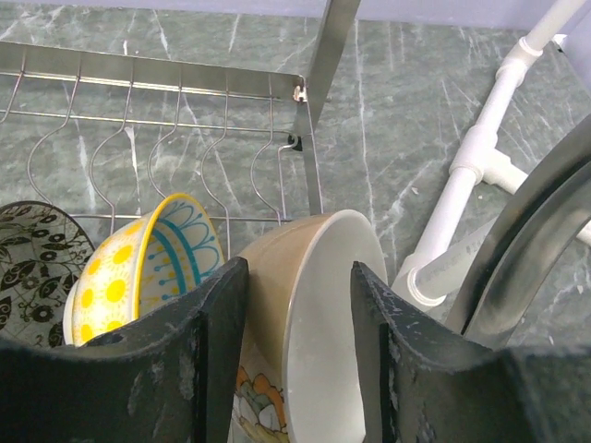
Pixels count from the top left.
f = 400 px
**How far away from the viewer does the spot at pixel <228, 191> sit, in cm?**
35.6 centimeters.

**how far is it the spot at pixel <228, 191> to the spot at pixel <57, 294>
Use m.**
Straight line: 0.155 meters.

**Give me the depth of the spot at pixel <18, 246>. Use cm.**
The camera is 22.7 centimeters from the spot at pixel <18, 246>.

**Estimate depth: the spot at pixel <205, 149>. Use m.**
Roughly 0.371 meters from the viewpoint.

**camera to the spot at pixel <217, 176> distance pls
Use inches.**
The depth is 14.2 inches.

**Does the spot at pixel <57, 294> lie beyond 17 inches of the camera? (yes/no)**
no

